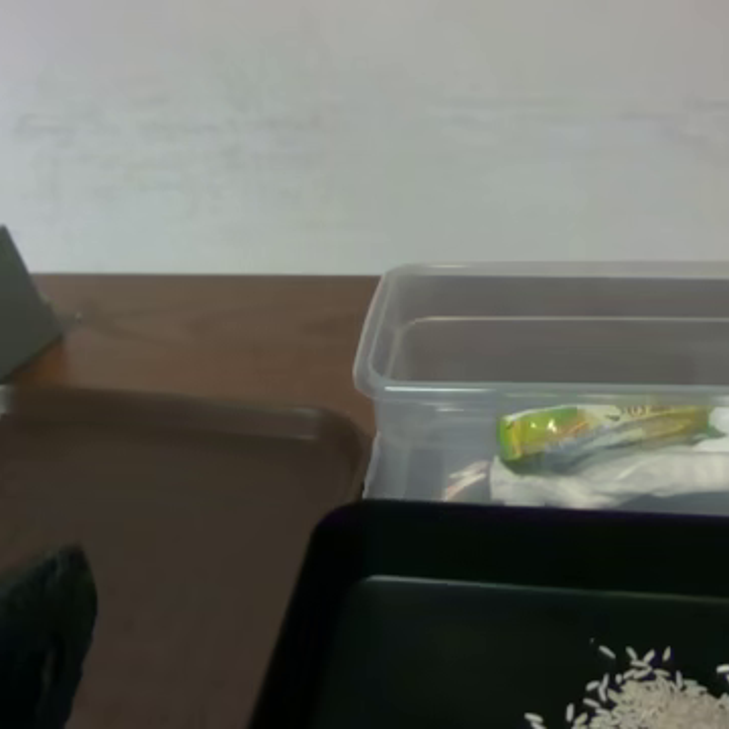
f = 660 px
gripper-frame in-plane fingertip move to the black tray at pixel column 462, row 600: Right by 23 mm, down by 151 mm.
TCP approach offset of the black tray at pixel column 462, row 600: 154 mm.
